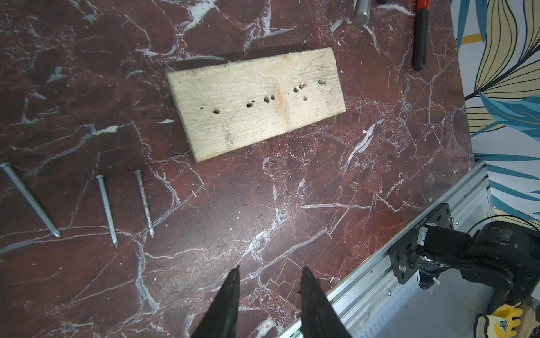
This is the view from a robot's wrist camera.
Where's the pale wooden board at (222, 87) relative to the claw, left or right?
left
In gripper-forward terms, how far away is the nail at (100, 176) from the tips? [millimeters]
93mm
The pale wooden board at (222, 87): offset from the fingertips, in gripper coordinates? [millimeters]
left: 47mm / up: 70mm / forward: 141mm
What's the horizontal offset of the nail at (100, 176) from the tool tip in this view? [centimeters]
left: 15.9cm
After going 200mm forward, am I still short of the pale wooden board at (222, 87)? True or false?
false
